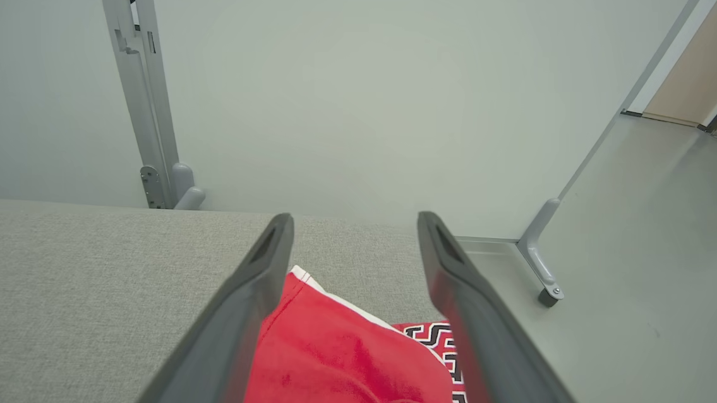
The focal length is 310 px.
Query: the depth at the surface at (500, 142)?
Result: 77.1 centimeters
Query: Of the two, the surface at (401, 214) and the surface at (223, 185), which one is farther back?
Result: the surface at (401, 214)
Query: which of the surface at (276, 27) and the surface at (449, 84) does the camera see from farther away
Result: the surface at (449, 84)
Query: I want to know how far the surface at (270, 67) is from the camera.
Result: 57.6 centimeters
Query: Depth to the surface at (4, 138), please.
Result: 54.2 centimeters
Query: dist the surface at (401, 214) to the surface at (449, 84)?
Result: 35.2 centimeters
